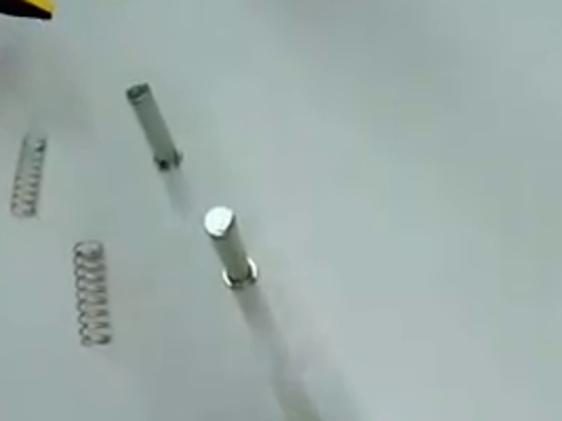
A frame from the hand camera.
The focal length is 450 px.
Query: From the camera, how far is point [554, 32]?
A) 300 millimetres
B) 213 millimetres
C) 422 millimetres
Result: A
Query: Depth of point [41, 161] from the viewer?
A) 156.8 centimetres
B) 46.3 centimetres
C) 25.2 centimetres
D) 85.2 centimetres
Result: C
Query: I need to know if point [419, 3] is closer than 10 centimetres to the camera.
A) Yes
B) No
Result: B
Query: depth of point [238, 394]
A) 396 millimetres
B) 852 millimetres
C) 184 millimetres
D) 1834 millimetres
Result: C
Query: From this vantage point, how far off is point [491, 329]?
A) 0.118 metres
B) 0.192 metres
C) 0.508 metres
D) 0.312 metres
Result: B
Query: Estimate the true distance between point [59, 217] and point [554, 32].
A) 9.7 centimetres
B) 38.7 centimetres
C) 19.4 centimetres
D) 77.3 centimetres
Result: B
